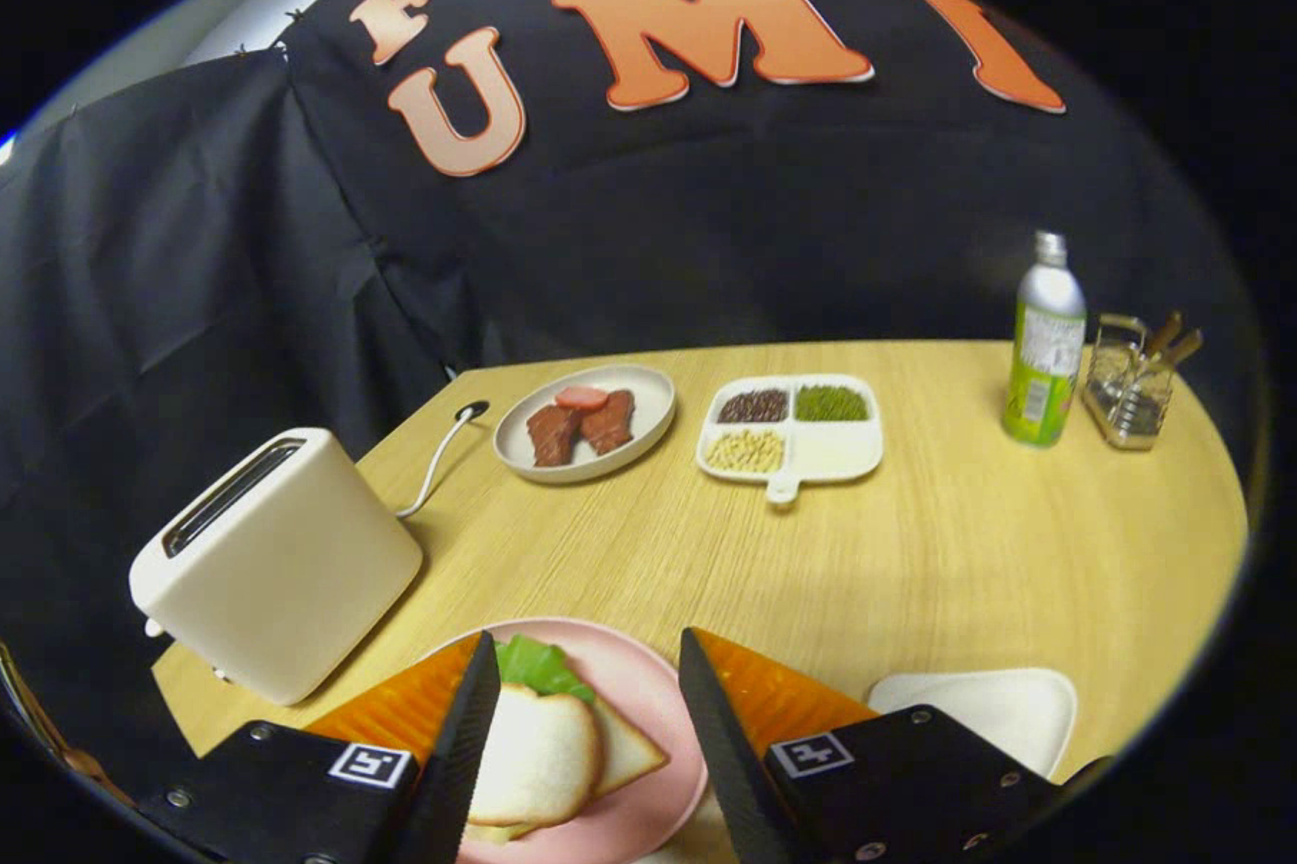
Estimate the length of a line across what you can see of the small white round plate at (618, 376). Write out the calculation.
Physical span ≈ 20.4 cm
Edge pixels: (499, 456), (674, 393)
Span in the image = √((674 − 499)² + (456 − 393)²) = 186 px
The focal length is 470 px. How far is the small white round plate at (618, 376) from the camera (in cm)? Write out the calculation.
Distance = focal length × physical span ÷ span in the image = 470 × 20.4 ÷ 186 = 51.5 cm
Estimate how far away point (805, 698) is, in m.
0.087
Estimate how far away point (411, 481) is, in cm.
54.4
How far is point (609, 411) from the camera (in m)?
0.494
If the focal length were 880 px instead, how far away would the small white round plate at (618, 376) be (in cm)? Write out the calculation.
Distance = focal length × physical span ÷ span in the image = 880 × 20.4 ÷ 186 = 96.5 cm
